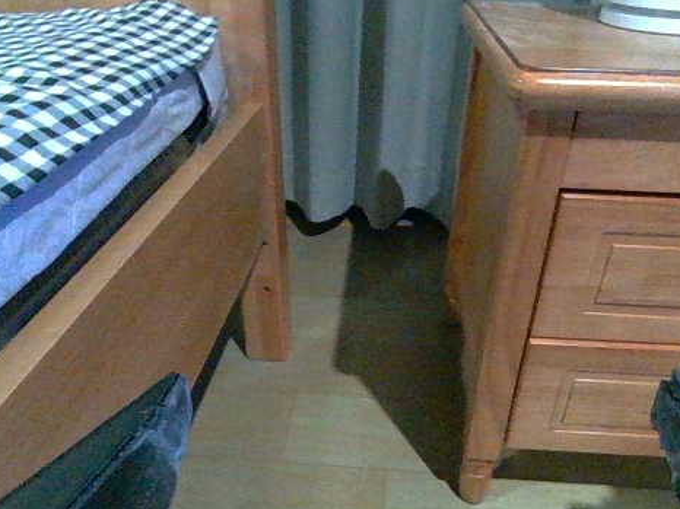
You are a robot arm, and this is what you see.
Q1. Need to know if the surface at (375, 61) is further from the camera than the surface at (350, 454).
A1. Yes

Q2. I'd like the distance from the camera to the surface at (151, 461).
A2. In this image, the depth of the surface at (151, 461) is roughly 86 millimeters.

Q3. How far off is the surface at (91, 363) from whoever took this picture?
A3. The surface at (91, 363) lies at roughly 328 millimeters from the camera.

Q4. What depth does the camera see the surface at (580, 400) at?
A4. The estimated depth of the surface at (580, 400) from the camera is 534 millimeters.

